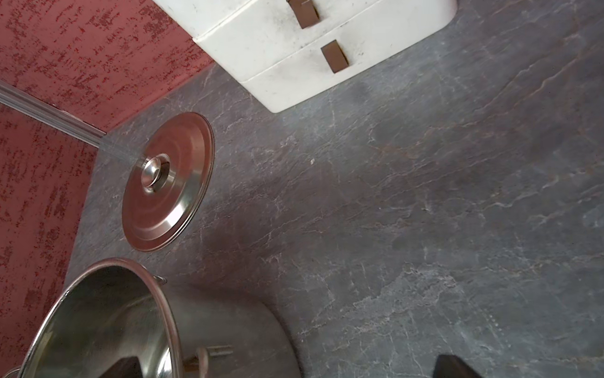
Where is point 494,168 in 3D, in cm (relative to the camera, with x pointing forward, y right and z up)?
(29.8, 17.5, 1.7)

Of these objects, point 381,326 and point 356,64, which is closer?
point 381,326

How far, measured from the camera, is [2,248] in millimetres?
634

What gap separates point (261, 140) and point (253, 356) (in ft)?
0.967

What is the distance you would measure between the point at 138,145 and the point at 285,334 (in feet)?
1.842

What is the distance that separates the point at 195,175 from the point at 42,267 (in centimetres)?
49.4

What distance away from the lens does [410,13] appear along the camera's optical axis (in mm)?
353

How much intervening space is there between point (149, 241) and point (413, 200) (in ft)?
1.468

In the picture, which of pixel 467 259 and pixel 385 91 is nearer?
pixel 467 259

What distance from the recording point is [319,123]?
42.8cm

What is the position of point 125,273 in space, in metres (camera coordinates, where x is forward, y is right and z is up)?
(0.287, -0.170, -0.076)

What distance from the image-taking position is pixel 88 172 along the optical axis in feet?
2.702

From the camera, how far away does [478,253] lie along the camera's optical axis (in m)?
0.281

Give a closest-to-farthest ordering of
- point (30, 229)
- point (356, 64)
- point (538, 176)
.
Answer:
1. point (538, 176)
2. point (356, 64)
3. point (30, 229)

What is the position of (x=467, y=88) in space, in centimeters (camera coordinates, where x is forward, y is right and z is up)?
(33.6, 16.9, 9.5)

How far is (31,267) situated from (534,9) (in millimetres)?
974

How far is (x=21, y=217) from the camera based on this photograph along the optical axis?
67.6 centimetres

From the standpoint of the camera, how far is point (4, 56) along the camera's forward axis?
625mm

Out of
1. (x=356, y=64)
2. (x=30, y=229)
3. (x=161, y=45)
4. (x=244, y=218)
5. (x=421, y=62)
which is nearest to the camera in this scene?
(x=421, y=62)

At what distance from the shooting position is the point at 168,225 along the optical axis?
52.0cm

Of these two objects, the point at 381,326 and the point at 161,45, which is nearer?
the point at 381,326

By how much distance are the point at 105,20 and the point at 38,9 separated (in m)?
0.113

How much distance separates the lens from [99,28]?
0.584 m
